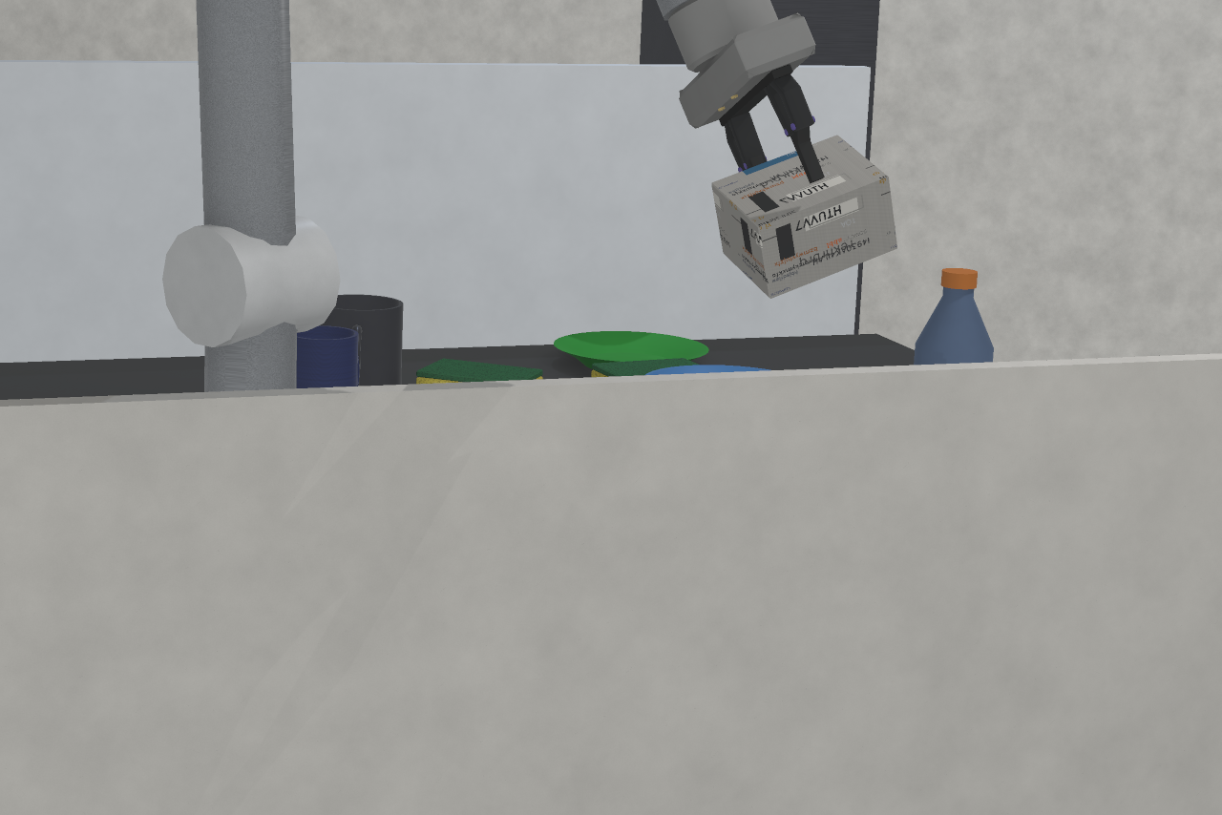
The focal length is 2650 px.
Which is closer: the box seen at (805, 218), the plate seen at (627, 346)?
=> The box.
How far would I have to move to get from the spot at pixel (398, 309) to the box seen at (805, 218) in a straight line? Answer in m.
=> Just about 0.87m.
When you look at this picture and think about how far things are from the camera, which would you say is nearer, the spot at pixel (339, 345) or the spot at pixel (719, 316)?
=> I'd say the spot at pixel (339, 345).
